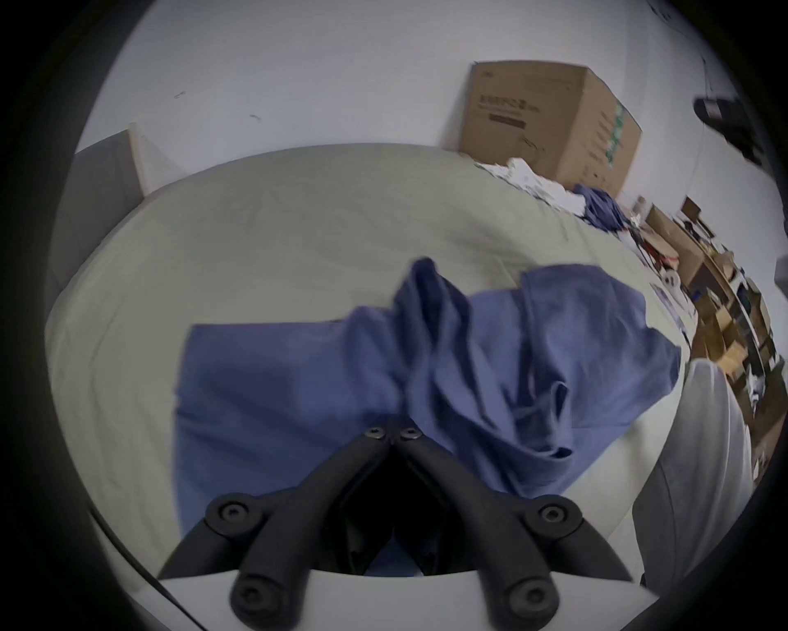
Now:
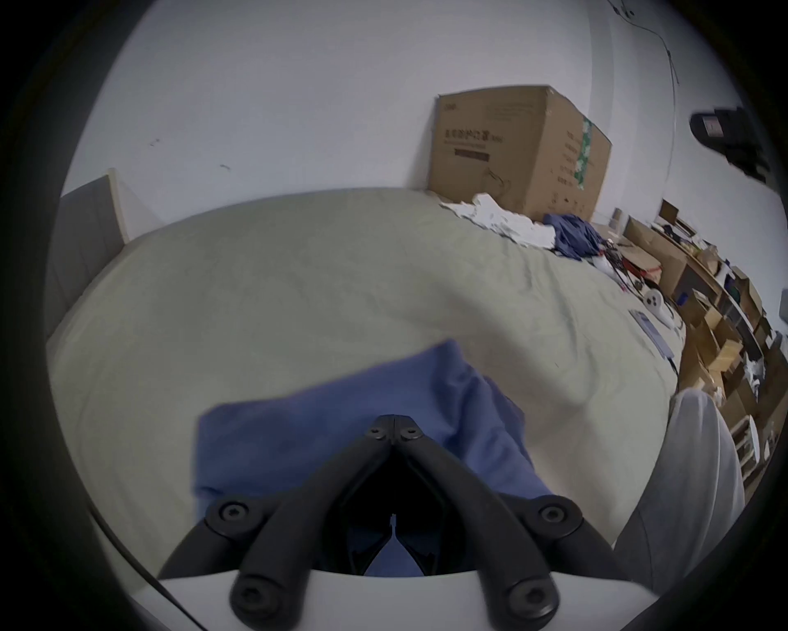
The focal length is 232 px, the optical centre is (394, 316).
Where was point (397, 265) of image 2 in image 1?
[449, 204]
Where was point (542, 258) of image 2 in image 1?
[574, 222]
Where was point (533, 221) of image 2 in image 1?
[565, 188]
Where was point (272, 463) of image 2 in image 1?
[363, 352]
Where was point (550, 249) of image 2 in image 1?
[580, 217]
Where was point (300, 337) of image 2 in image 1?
[371, 249]
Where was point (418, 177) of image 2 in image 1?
[451, 139]
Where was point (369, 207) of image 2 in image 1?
[408, 159]
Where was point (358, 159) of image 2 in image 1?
[392, 115]
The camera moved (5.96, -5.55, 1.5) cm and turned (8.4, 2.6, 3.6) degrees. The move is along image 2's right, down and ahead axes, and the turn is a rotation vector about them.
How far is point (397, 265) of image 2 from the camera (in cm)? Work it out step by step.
Match in image 1: (449, 204)
Lens distortion: too large to triangulate
Estimated depth ≈ 36.5 cm
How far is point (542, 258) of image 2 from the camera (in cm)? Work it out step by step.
Match in image 1: (574, 222)
Lens distortion: too large to triangulate
Estimated depth ≈ 47.4 cm
